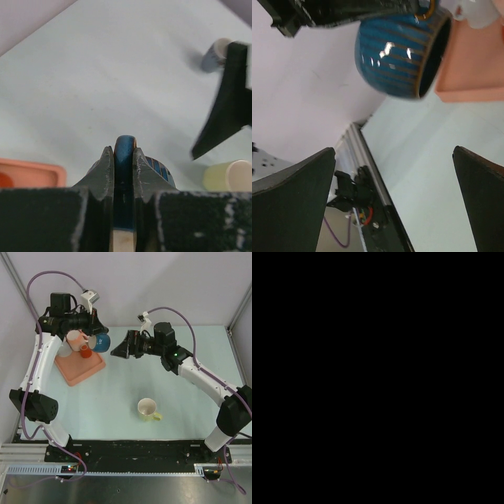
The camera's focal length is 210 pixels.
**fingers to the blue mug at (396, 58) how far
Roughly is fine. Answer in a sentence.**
The gap from the gripper tips to the blue mug at (396, 58) is around 6 centimeters.

